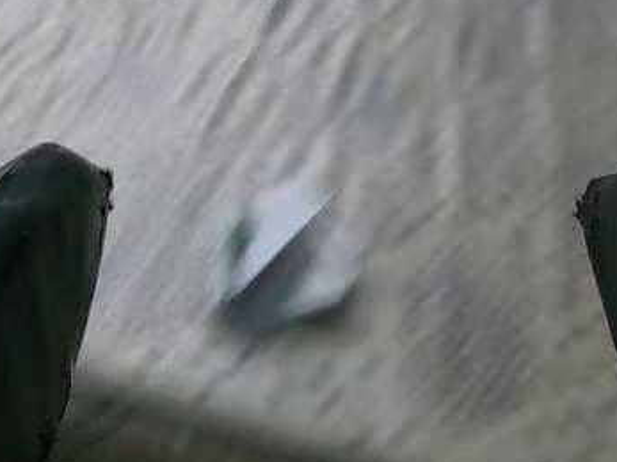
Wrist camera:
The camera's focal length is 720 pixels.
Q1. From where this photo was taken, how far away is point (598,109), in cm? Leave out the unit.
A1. 51.8

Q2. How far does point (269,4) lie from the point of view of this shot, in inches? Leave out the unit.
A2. 21.3

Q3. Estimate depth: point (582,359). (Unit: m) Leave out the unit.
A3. 0.352

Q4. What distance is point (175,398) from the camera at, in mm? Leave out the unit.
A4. 307

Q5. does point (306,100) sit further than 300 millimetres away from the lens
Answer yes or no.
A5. Yes.

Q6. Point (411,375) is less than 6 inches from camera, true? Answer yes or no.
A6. No.

